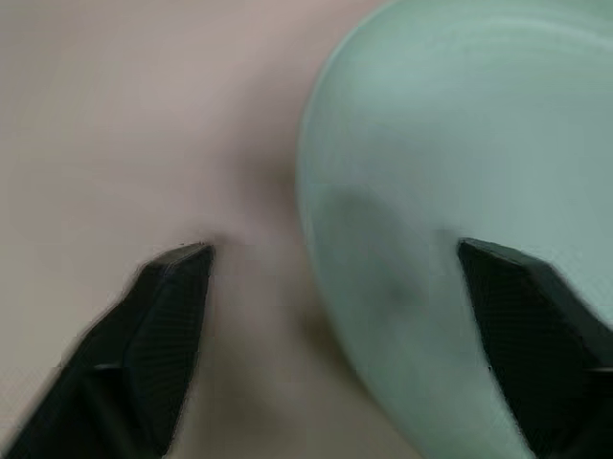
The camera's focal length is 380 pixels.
What distance separates the spot at x=369, y=120 from the spot at x=237, y=299?
(A) 77 mm
(B) 39 mm
(C) 20 mm
(D) 10 mm
A

What distance separates the spot at x=510, y=384 from the spot at x=399, y=122?
(A) 162 mm
(B) 92 mm
B

What distance separates the spot at x=427, y=111 from the spot at x=277, y=258?
(A) 79 mm
(B) 139 mm
A

In this picture, how far from the camera is the spot at x=369, y=120?
(A) 88 mm
(B) 134 mm
(C) 206 mm
B

For the spot at x=237, y=411 and the spot at x=399, y=122, whose distance to the camera is larger?
(A) the spot at x=237, y=411
(B) the spot at x=399, y=122
B

For this image, is the camera closer to the spot at x=277, y=258 or not, when compared with the spot at x=510, y=384?
(A) Yes
(B) No
B

Of the spot at x=427, y=111 and the spot at x=237, y=299, which one is farther from the camera?
(A) the spot at x=237, y=299
(B) the spot at x=427, y=111
B

